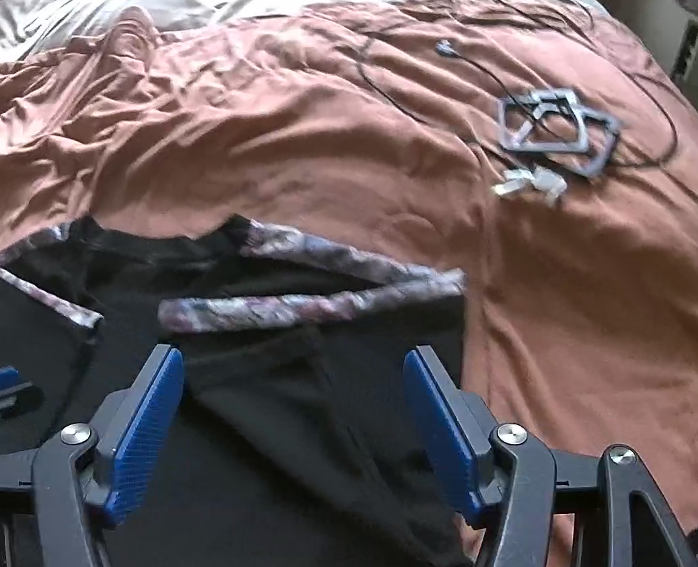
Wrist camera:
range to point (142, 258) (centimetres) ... 33
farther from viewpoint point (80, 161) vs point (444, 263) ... point (80, 161)
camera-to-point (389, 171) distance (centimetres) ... 34
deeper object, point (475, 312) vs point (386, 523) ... point (475, 312)
